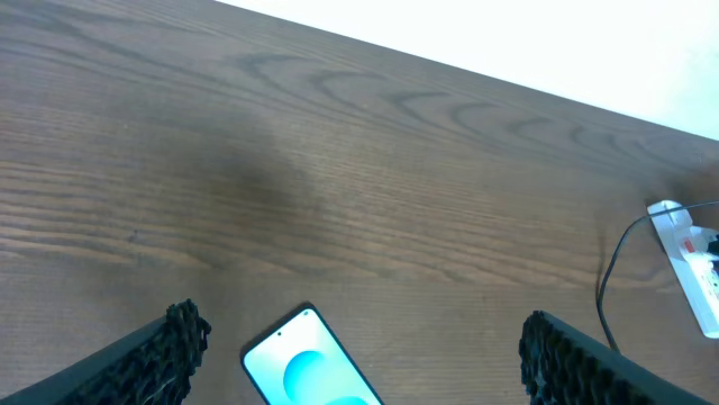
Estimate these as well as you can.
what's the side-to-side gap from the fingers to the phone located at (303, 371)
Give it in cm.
left 4.9
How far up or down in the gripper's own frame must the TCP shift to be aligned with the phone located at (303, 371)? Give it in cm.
down 18.8
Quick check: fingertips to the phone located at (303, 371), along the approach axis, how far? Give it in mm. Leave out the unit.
140
